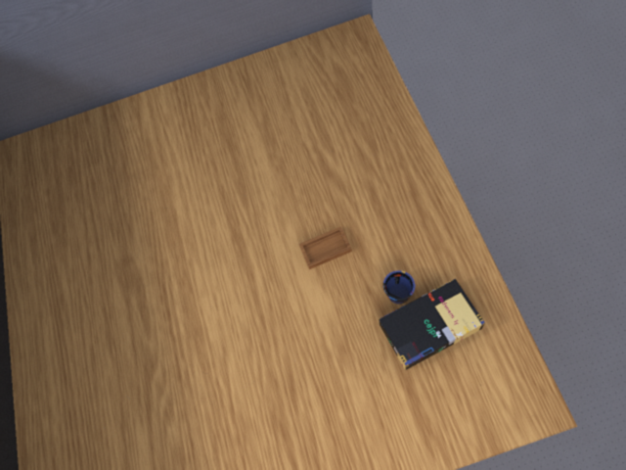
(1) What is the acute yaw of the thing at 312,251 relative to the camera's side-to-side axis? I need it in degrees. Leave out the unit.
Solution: 22
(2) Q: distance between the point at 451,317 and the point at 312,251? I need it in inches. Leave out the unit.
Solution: 10.7
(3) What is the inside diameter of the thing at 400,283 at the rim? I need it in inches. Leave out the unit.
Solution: 1.8
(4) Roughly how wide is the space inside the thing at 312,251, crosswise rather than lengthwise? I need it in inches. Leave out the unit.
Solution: 1.5
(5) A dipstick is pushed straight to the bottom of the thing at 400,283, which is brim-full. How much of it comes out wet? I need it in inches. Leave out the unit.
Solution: 1.5
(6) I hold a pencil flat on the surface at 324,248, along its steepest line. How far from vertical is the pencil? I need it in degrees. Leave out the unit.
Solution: 90
